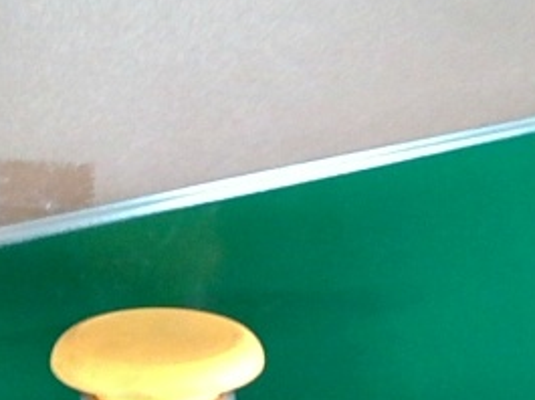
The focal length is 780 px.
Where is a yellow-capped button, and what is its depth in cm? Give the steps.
Location: (156, 364)
Edge pixels: (51, 364), (263, 364)
Span in pixels = 263 - 51 = 212 px
True span ~ 3.9 cm
Depth = focal length * true span / span in pixels = 780 * 3.9 / 212 = 14.3 cm
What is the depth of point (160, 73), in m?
0.234
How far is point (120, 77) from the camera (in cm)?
23.3
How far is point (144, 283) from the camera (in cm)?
17.2
